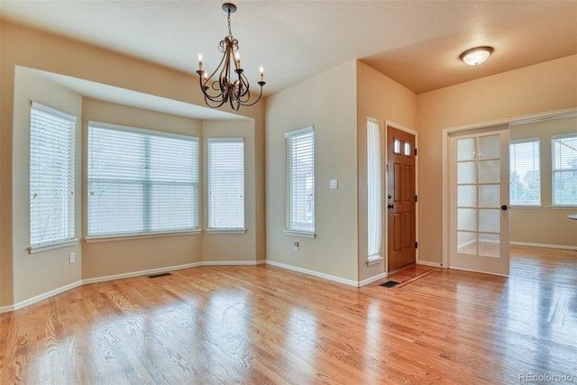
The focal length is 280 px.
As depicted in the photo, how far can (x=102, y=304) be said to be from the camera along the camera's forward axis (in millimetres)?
3092

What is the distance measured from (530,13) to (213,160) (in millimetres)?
4404

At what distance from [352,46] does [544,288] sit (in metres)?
3.77

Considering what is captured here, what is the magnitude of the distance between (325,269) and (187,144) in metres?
3.03

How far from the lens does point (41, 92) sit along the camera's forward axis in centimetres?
323

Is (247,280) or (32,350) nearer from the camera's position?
(32,350)

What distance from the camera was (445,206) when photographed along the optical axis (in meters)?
4.53

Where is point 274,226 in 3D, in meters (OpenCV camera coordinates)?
(-0.24, 0.59, 4.84)

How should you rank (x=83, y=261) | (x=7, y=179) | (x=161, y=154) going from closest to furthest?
(x=7, y=179), (x=83, y=261), (x=161, y=154)

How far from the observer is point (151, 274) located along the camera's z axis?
4297 millimetres

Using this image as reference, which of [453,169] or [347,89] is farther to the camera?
[453,169]

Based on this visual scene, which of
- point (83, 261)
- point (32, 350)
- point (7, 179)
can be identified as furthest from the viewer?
point (83, 261)

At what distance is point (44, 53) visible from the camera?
3053mm

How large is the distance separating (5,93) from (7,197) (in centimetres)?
106

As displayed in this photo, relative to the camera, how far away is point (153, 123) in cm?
442

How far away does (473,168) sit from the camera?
171 inches

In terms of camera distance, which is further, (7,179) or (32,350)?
(7,179)

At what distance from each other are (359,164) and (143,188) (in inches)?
127

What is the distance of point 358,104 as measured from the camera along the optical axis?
3672 mm

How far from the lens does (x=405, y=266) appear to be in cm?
457

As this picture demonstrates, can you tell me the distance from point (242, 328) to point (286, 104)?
341cm

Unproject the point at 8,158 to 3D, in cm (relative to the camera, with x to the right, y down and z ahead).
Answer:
(-287, -35, 290)

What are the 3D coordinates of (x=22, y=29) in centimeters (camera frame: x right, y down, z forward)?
(-275, -169, 293)
